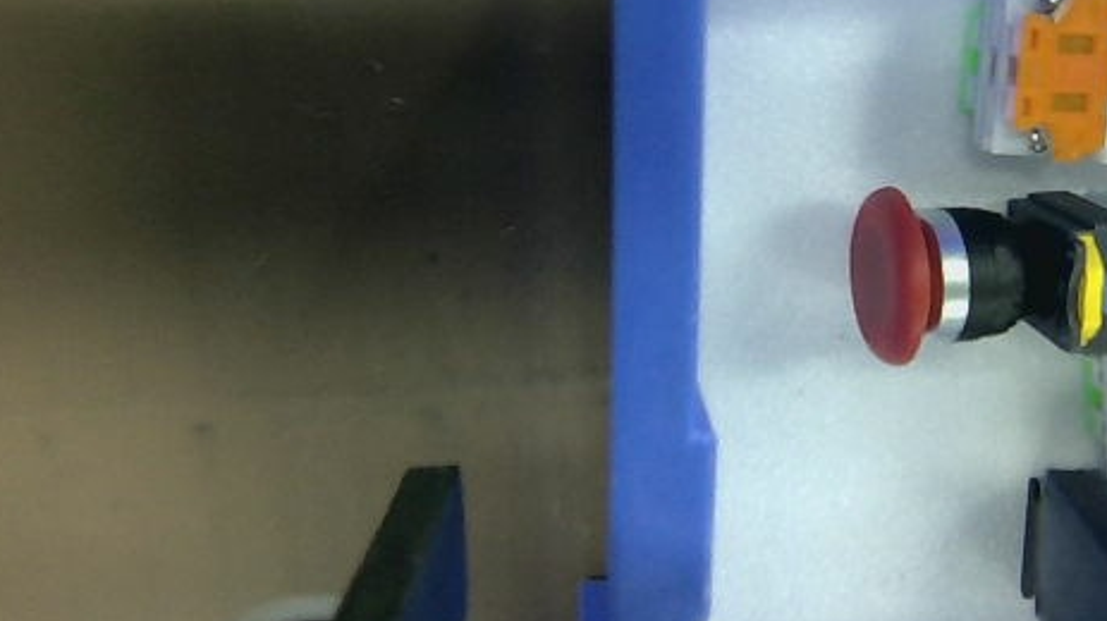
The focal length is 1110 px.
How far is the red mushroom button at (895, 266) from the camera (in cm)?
25.7
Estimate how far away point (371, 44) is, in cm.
27.0
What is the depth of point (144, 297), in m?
0.277
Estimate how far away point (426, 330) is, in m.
0.283
